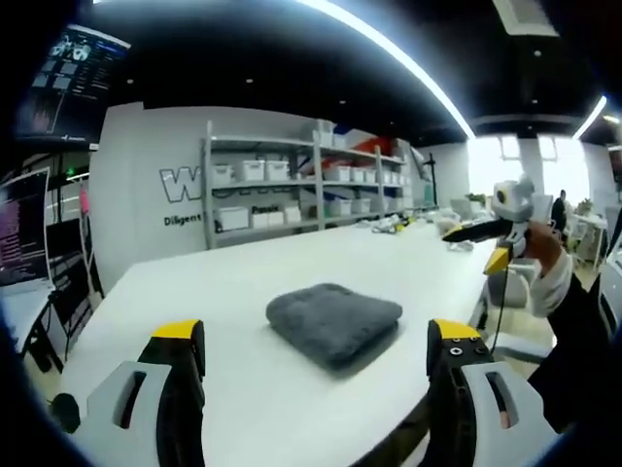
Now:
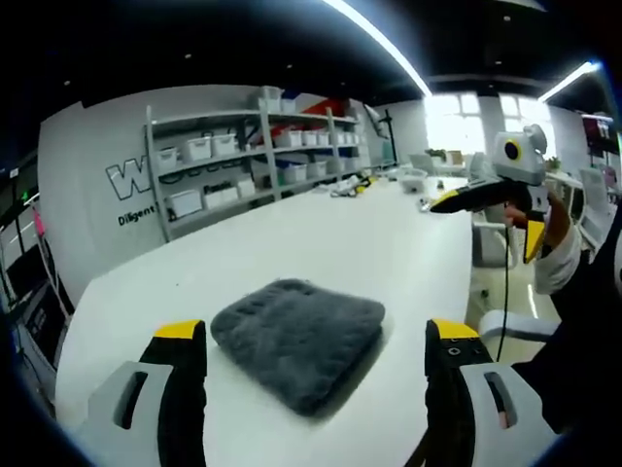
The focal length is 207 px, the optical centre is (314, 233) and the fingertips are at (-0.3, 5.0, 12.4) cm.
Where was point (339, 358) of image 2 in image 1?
[364, 332]
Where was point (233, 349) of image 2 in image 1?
[287, 319]
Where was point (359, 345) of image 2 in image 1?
[379, 328]
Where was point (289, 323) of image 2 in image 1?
[330, 309]
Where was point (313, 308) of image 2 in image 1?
[348, 303]
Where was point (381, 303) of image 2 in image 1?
[399, 305]
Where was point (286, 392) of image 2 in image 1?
[323, 349]
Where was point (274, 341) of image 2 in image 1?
[318, 318]
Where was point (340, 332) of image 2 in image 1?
[367, 318]
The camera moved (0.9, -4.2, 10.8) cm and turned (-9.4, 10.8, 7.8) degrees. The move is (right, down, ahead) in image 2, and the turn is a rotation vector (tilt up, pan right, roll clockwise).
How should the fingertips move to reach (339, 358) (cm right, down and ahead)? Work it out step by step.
Same point in image 1: (364, 332)
Lens distortion: too large to triangulate
Depth ≈ 18.4 cm
Right of the camera ≈ 2.6 cm
Down from the camera ≈ 12.9 cm
Offset = (right, down, depth) − fingertips = (2.6, 12.9, 18.4) − (-0.3, 5.0, 12.4) = (2.9, 7.9, 6.0) cm
Between the fingers? no
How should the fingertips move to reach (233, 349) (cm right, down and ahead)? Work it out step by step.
Same point in image 1: (287, 319)
Lens distortion: too large to triangulate
Depth ≈ 20.9 cm
Right of the camera ≈ -9.9 cm
Down from the camera ≈ 14.2 cm
Offset = (right, down, depth) − fingertips = (-9.9, 14.2, 20.9) − (-0.3, 5.0, 12.4) = (-9.6, 9.2, 8.5) cm
Between the fingers? no
